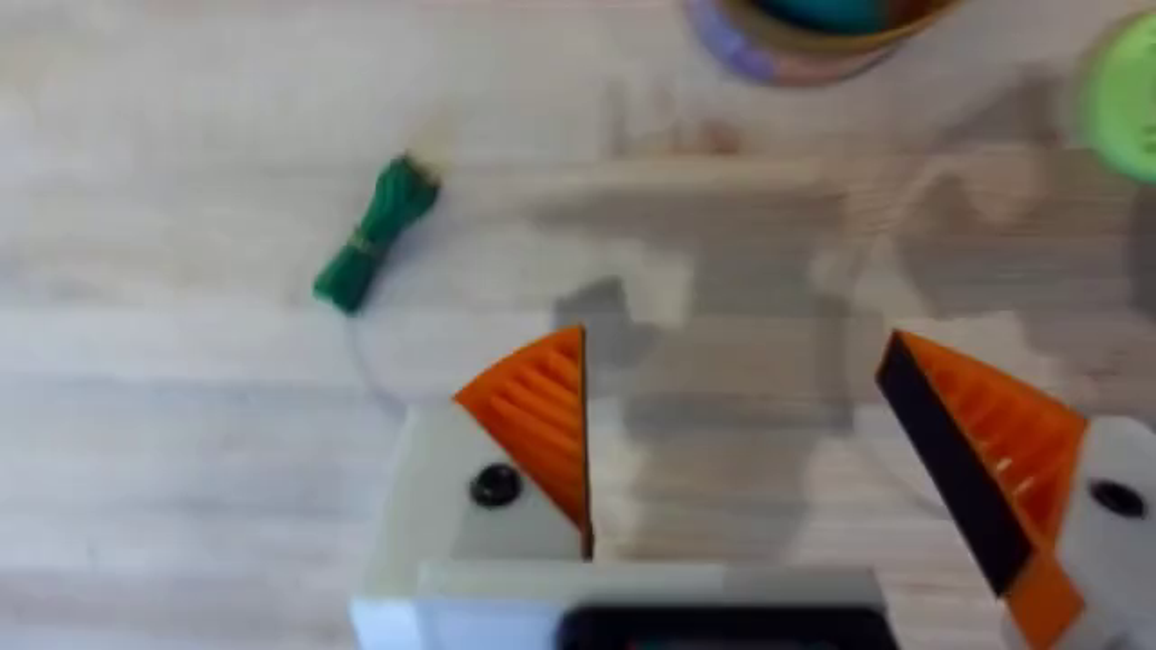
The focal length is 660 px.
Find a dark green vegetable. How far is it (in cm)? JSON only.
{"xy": [376, 237], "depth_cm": 37.3}
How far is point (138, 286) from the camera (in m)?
0.414
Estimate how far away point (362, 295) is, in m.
0.393
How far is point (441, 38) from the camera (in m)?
0.383
